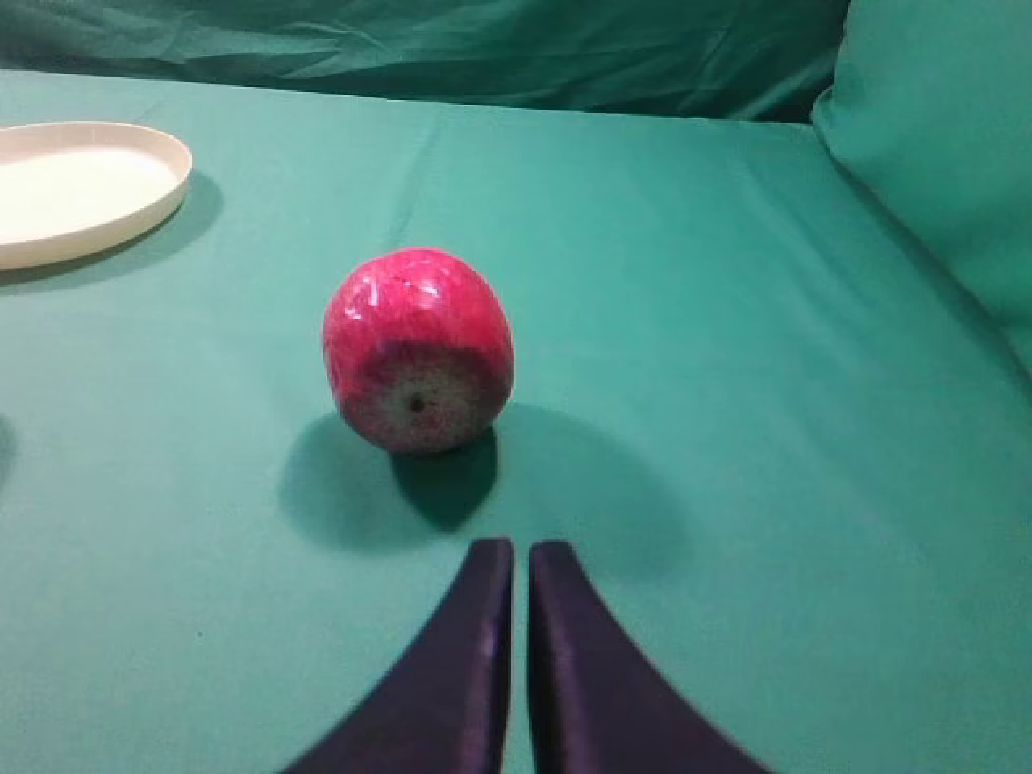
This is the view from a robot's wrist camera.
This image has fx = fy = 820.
Prompt: Of the right or left border of the picture, which does the green cloth at [768, 420] sit away from?
Response: left

Prompt: Sliding the plate at [84, 184] straight sideways out of the frame, which way is the shorter trip, right or left?
Response: left

Prompt: Ignoring the half of the frame that the part of the green cloth at [768, 420] is in, which half remains to look at, left or right?
Response: left

